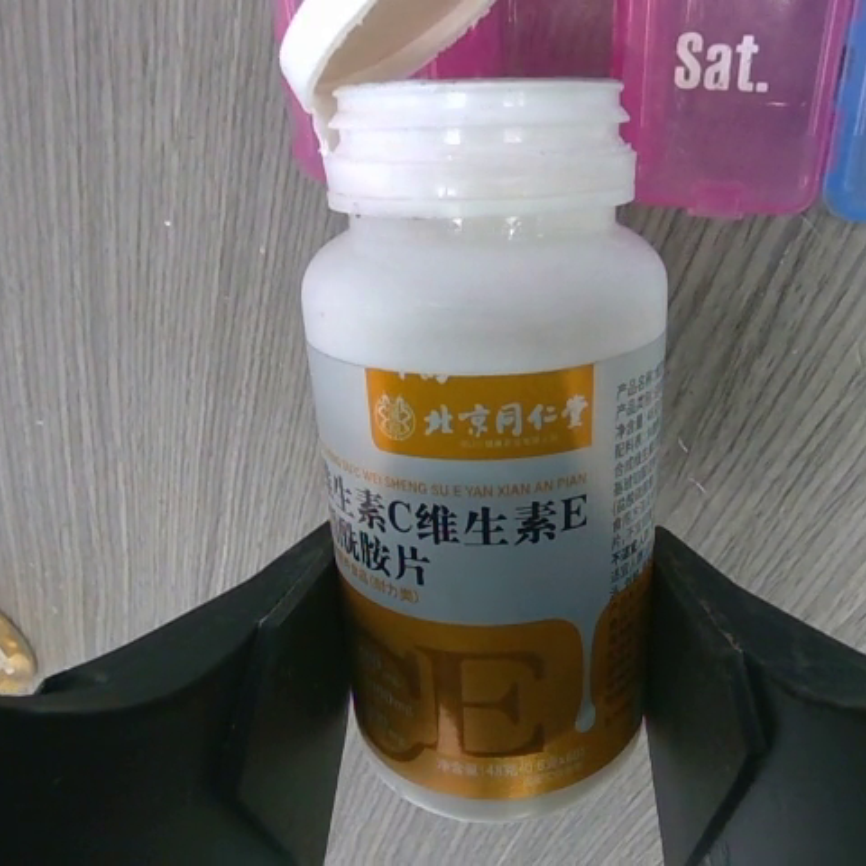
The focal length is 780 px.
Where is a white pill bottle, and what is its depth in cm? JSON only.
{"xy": [484, 361], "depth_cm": 8.7}
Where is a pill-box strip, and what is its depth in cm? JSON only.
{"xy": [737, 136], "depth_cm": 10.5}
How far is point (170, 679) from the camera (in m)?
0.070
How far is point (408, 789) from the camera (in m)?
0.118
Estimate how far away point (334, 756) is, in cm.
12.1
